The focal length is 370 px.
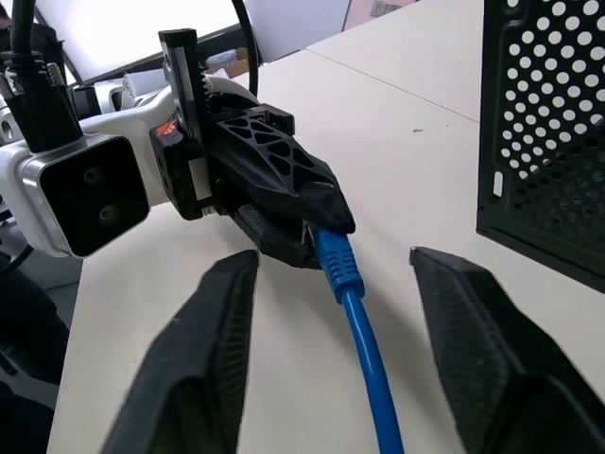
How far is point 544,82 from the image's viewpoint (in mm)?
115

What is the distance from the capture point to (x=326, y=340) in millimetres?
206

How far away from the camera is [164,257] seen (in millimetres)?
297

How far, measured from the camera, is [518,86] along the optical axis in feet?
0.399

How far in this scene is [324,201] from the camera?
0.112 metres

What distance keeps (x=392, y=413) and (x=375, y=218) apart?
18.8 centimetres

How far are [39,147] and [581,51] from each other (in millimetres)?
177

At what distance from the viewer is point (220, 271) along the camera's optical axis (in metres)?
0.082

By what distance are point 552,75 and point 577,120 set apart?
0.65 inches

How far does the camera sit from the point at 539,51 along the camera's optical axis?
0.111m

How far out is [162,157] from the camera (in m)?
0.152

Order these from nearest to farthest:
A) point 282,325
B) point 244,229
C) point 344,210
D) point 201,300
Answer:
point 201,300, point 344,210, point 244,229, point 282,325

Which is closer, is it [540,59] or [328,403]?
[540,59]

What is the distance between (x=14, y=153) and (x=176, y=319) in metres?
0.111

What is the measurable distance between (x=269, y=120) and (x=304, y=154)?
4.9 cm

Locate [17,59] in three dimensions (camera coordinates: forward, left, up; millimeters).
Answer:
(120, 91, 55)

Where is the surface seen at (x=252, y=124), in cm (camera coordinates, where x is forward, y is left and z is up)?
(14.2, 1.7, 3.9)

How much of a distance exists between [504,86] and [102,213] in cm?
15.5

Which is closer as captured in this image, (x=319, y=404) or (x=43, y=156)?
(x=43, y=156)

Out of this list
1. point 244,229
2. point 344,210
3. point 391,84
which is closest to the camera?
point 344,210

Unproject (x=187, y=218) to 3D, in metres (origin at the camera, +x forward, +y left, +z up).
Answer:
(0.164, 0.048, 0.004)

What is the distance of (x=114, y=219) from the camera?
0.498 ft

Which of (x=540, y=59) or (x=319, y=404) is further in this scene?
(x=319, y=404)
